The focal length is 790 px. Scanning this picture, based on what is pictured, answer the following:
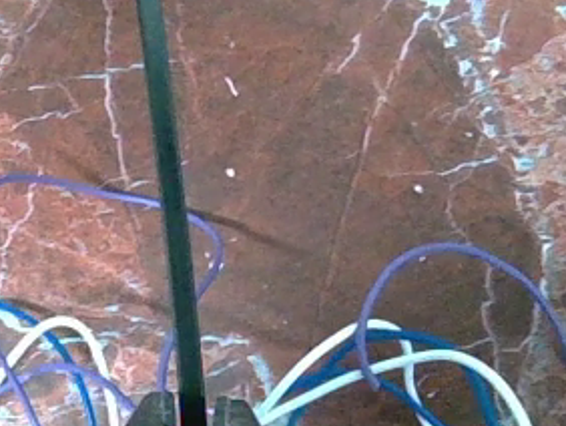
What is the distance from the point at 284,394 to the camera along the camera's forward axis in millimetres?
198

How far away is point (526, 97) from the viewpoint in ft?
0.67

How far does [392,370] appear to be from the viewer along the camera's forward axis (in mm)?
195

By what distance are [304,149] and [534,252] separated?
63mm

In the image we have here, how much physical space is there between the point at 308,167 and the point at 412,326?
49mm

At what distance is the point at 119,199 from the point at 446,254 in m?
0.09

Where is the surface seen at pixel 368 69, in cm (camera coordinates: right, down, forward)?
(2.1, -3.6, 21.2)

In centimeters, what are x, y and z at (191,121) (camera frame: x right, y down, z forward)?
(-2.5, -2.4, 21.7)

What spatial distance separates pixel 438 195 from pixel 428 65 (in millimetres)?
34

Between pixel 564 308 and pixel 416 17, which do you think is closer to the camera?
pixel 564 308

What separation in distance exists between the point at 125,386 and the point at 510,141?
11.6 centimetres

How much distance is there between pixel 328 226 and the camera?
0.20 meters

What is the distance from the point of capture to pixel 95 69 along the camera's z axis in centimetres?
22.5

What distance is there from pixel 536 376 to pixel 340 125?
0.259ft

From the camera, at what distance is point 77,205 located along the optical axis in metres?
0.22

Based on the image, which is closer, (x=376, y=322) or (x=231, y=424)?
(x=231, y=424)

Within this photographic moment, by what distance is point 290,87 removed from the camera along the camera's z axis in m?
0.21

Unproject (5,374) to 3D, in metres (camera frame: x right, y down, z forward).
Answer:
(-0.078, 0.045, 0.211)

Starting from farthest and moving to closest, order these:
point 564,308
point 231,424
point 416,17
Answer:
point 416,17 > point 564,308 > point 231,424

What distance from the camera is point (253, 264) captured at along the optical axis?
20.6cm

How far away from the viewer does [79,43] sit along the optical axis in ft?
0.75

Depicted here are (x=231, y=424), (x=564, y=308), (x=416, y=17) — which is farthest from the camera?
(x=416, y=17)
